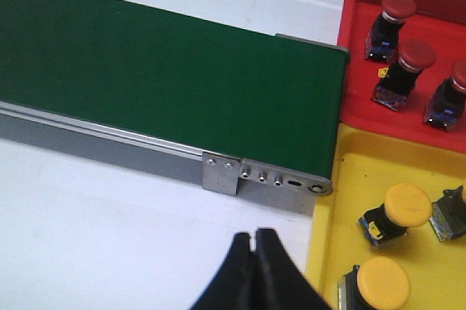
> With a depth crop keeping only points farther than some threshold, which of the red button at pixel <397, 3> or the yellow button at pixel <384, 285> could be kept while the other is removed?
The red button.
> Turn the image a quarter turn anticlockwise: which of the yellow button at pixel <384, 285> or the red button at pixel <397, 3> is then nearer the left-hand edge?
The red button.
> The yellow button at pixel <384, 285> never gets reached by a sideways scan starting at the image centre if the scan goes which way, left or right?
Left.
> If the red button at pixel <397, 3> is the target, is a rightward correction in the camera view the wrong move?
No.
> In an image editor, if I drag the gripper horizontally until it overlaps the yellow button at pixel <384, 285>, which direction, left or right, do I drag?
Right.
